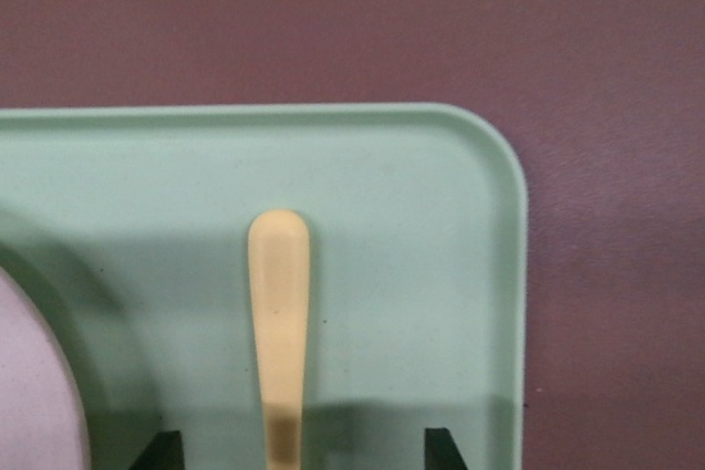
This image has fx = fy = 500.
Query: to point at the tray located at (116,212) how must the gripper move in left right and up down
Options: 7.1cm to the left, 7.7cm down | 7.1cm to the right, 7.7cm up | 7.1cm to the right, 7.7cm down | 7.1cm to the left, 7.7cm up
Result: 7.1cm to the left, 7.7cm up
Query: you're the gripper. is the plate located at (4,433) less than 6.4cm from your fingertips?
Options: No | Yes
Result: No
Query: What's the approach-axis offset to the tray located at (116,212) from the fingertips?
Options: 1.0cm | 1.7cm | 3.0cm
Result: 3.0cm
